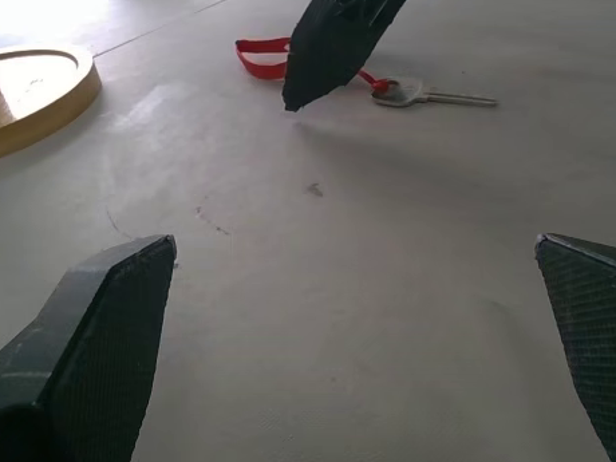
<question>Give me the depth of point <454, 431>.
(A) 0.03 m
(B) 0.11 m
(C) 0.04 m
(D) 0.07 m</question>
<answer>B</answer>
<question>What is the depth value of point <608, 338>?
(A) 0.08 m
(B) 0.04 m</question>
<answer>A</answer>
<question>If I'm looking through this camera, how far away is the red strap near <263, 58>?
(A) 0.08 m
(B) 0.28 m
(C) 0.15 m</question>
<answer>B</answer>
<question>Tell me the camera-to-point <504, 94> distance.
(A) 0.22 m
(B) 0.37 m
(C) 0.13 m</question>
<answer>A</answer>
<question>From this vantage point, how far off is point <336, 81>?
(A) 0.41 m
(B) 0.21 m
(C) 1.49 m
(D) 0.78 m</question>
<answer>B</answer>
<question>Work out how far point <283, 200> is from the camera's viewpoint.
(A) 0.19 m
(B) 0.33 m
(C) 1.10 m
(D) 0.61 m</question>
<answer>A</answer>
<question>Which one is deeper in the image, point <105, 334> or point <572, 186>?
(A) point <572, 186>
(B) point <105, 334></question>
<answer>A</answer>
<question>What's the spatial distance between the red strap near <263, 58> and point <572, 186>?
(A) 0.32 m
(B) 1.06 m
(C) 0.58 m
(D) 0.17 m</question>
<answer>D</answer>
